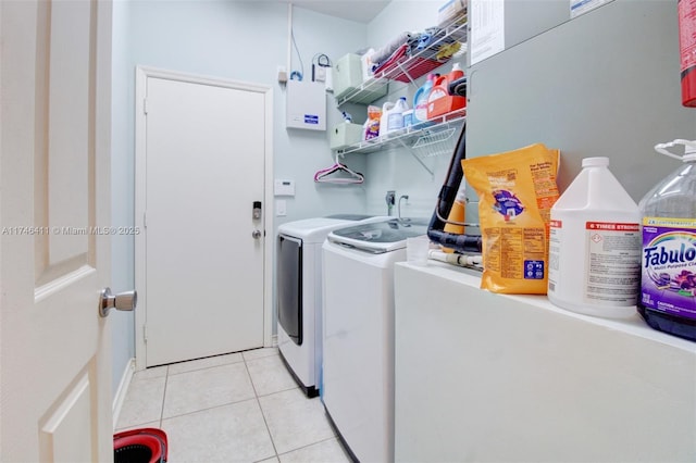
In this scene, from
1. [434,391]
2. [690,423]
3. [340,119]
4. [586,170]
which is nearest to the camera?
[690,423]

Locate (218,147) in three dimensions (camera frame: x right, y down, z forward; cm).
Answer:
(-105, -68, 249)

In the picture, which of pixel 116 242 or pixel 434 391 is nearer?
pixel 434 391

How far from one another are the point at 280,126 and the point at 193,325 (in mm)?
1800

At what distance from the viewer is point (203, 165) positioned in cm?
245

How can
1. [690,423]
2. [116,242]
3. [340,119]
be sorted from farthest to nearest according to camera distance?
[340,119], [116,242], [690,423]

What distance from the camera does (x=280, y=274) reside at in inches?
93.4

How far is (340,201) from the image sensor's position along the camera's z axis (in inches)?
116

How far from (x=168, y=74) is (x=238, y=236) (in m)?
1.33

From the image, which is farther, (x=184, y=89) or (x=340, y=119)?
(x=340, y=119)

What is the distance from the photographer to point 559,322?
55 cm

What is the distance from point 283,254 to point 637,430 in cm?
206

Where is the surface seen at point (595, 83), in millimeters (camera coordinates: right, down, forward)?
(556, -333, 693)

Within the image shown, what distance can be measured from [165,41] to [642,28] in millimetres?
2812

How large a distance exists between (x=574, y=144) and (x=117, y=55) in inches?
91.4

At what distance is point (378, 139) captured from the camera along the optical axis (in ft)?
7.38

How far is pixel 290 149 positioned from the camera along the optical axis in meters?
2.75

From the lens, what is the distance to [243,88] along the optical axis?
255 centimetres

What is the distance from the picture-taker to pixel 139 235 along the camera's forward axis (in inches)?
90.0

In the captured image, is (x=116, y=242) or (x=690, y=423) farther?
(x=116, y=242)

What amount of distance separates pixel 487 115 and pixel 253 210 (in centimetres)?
207

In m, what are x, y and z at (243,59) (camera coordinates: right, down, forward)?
(-0.87, -1.43, 2.56)

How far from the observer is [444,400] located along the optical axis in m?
0.83
